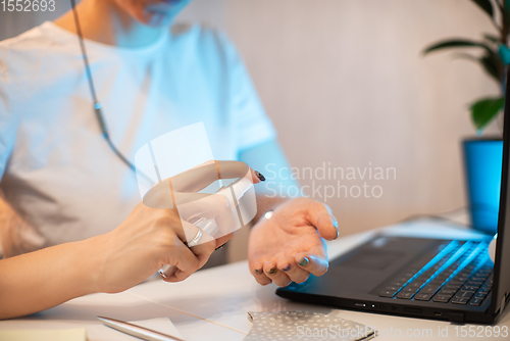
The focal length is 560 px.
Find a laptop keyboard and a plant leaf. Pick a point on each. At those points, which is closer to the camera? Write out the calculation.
Laptop keyboard: at (448, 277), depth ≈ 59.6 cm
Plant leaf: at (455, 45), depth ≈ 105.9 cm
Comparison: 59.6 < 105.9
Closer to the camera: laptop keyboard
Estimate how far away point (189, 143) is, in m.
0.521
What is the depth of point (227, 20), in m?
0.999
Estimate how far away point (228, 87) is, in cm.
92.7
